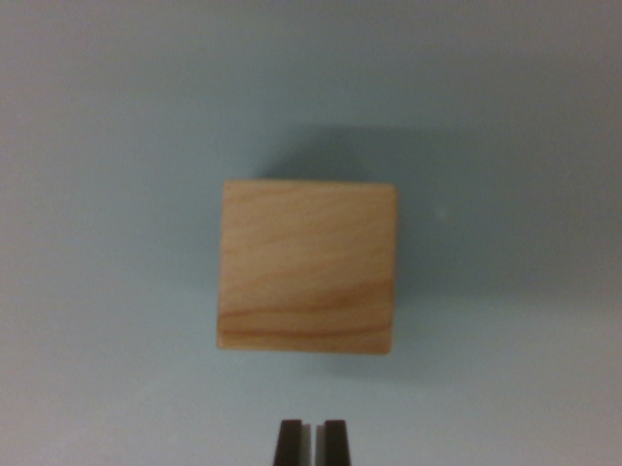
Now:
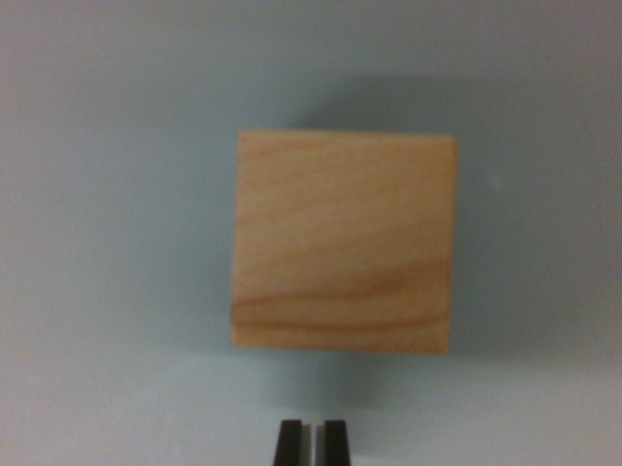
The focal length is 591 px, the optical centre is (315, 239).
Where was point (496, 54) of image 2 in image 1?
[438, 106]
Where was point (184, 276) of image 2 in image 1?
[178, 290]
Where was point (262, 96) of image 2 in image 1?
[244, 139]
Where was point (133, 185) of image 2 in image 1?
[135, 214]
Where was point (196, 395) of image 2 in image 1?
[189, 390]
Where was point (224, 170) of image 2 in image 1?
[212, 201]
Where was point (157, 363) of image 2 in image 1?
[156, 363]
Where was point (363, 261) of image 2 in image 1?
[324, 282]
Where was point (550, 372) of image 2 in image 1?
[484, 368]
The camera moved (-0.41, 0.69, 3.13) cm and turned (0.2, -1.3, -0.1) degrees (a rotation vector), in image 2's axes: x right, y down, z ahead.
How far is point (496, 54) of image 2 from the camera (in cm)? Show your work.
Same point in image 1: (438, 106)
Lens distortion: small
With the camera's turn undone = (438, 106) rotated by (-0.2, 1.3, 0.1) degrees = (452, 108)
Disparity in y = 108 - 54 = 54 px
Pixels from centre = 108 - 239 = -131 px
Depth = (focal length * move down - pixels from centre * move ahead) / disparity = (591 * 0.69 - (-131) * 3.13) / 54 = (407.79 - (-410.03)) / 54 = 817.82 / 54 = 15.1 cm
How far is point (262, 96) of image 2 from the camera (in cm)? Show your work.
Same point in image 1: (244, 139)
Lens distortion: small
With the camera's turn undone = (244, 139) rotated by (-0.2, 1.3, 0.1) degrees = (258, 141)
Disparity in y = 141 - 96 = 45 px
Pixels from centre = 141 - 239 = -98 px
Depth = (focal length * move down - pixels from centre * move ahead) / disparity = (591 * 0.69 - (-98) * 3.13) / 45 = (407.79 - (-306.74)) / 45 = 714.53 / 45 = 15.9 cm
